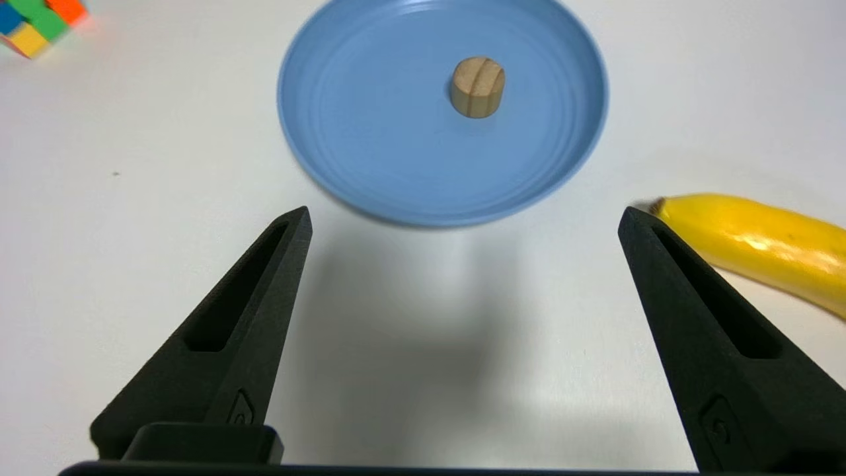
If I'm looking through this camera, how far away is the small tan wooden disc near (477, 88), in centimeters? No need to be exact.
Around 26 cm
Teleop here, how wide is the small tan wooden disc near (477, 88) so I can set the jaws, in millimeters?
Around 31 mm
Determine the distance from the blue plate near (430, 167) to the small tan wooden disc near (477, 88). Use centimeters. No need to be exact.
Around 6 cm
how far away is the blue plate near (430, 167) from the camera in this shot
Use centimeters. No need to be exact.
Around 26 cm
